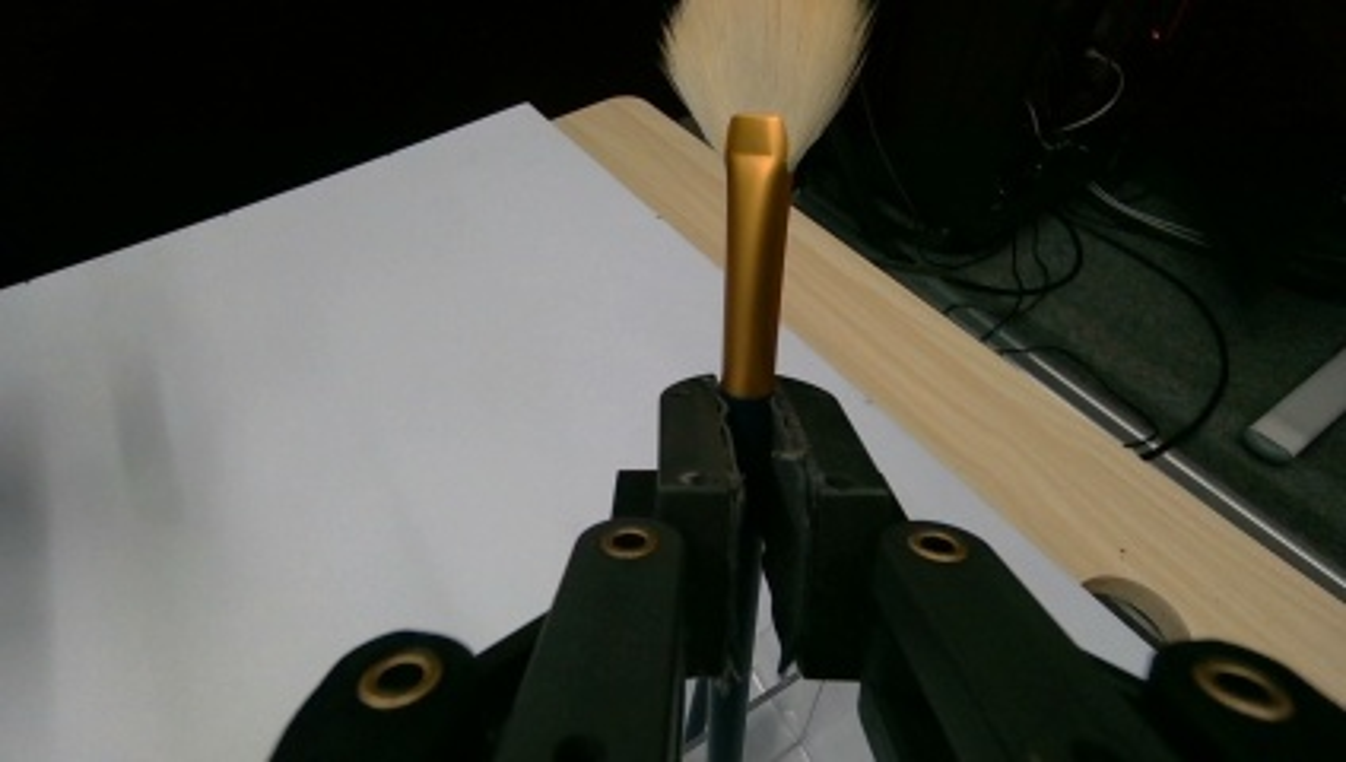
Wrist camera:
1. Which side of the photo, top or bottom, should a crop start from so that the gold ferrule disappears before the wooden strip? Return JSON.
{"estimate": "top"}
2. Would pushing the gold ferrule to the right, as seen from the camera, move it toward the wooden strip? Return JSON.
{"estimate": "yes"}
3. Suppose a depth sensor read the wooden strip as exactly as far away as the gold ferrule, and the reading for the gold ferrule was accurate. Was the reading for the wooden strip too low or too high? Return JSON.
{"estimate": "too low"}
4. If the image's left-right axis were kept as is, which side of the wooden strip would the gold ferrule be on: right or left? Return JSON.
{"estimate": "left"}
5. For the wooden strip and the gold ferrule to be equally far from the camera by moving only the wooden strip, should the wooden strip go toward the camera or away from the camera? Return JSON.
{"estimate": "toward the camera"}
